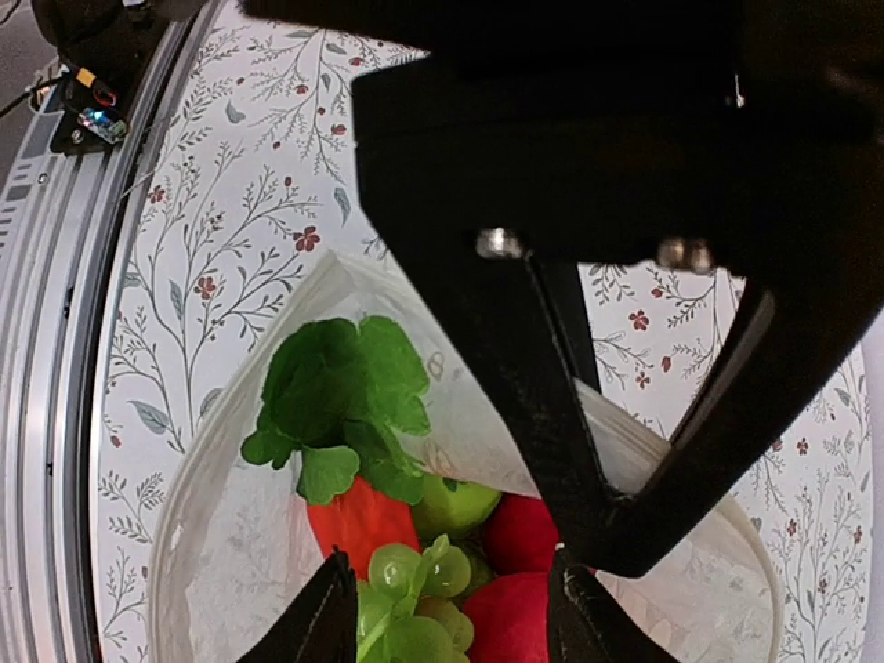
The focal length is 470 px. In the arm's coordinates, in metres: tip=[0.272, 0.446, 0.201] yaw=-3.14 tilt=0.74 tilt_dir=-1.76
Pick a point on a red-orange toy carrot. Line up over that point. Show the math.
Red-orange toy carrot: pixel (357, 522)
Spot straight below the gripper: (415, 527)
Gap right in the image ≈ -0.021 m
Gap up in the image ≈ 0.003 m
Image right, in the arm's axes = (cos(yaw), sin(yaw)) = (cos(-3.14), sin(-3.14)) = (-1.000, -0.002)
Image up, in the arm's axes = (-sin(yaw), cos(yaw)) = (0.002, -1.000)
Move = gap right × image right + gap up × image up = -0.021 × (-1.000, -0.002) + 0.003 × (0.002, -1.000) = (0.021, -0.003) m
New position = tip + move = (0.272, 0.446) + (0.021, -0.003) = (0.293, 0.443) m
Distance to move = √(0.021² + (-0.003)²) = 0.021 m
Lined up before moving (within 0.02 m)? 0.021 ≥ 0.02, so no
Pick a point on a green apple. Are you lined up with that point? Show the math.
Green apple: pixel (456, 504)
Spot straight below the gripper: (415, 527)
Gap right in the image ≈ 0.022 m
Gap up in the image ≈ 0.005 m
Image right, in the arm's axes = (cos(yaw), sin(yaw)) = (cos(-3.14), sin(-3.14)) = (-1.000, -0.002)
Image up, in the arm's axes = (-sin(yaw), cos(yaw)) = (0.002, -1.000)
Move = gap right × image right + gap up × image up = 0.022 × (-1.000, -0.002) + 0.005 × (0.002, -1.000) = (-0.022, -0.005) m
New position = tip + move = (0.272, 0.446) + (-0.022, -0.005) = (0.250, 0.441) m
Distance to move = √((-0.022)² + (-0.005)²) = 0.023 m
Lined up (within 0.02 m)? 0.023 ≥ 0.02, so no
